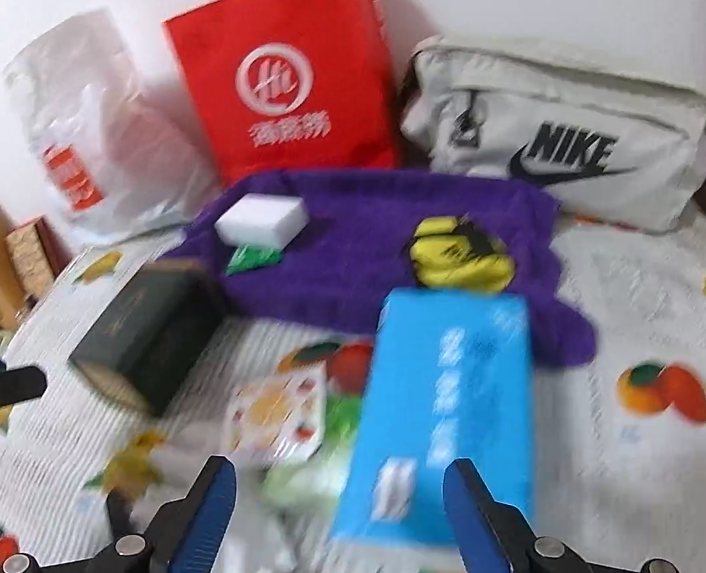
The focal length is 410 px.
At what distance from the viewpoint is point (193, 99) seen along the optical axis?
1.478 feet

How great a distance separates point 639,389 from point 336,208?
14.01 inches

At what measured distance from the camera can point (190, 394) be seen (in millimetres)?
297

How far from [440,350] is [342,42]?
0.35 m

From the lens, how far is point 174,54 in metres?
0.41

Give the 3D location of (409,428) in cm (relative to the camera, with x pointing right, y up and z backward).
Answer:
(2.7, -6.5, -18.2)

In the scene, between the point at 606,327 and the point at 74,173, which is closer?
the point at 606,327

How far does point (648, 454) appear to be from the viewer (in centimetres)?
19.5

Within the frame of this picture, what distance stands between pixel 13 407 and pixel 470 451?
453 mm

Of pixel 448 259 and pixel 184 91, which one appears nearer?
pixel 448 259

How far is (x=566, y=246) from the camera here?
0.36 meters

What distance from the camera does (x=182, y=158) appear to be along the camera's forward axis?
49.2cm

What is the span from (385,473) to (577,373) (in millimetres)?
167

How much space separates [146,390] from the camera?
26.7 centimetres

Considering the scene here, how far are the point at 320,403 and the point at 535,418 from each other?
0.14m

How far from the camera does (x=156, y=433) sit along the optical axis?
27.3cm

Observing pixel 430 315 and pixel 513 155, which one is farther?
pixel 513 155

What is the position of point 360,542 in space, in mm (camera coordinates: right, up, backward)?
(4, -106, -148)

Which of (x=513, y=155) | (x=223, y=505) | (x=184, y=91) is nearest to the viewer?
(x=223, y=505)

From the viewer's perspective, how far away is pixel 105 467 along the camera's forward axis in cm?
25.2

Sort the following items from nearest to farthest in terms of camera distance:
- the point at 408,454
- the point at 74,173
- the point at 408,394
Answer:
the point at 408,454 → the point at 408,394 → the point at 74,173

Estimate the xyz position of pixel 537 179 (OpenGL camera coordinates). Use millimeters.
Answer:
(186, 115, -383)

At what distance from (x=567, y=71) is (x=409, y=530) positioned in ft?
1.40
